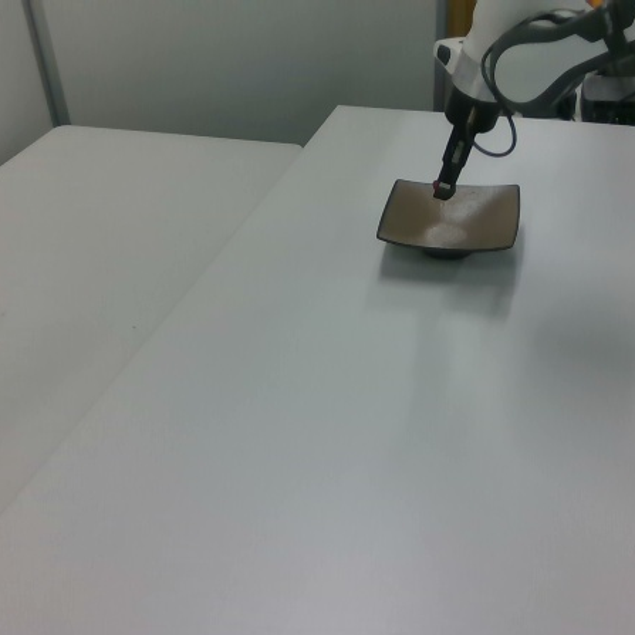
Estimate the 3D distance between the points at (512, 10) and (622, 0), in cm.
17.0
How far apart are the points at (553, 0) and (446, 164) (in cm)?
25.6
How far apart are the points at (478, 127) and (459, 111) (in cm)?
3.4
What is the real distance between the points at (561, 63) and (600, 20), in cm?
6.0
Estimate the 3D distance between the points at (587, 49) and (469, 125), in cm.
25.4
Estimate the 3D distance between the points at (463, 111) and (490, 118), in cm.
4.0
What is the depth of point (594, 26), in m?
0.952
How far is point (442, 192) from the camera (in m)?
1.306
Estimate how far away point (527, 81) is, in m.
1.012
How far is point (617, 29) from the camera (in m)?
0.940
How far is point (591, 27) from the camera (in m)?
0.955
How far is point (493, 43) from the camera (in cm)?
111.2
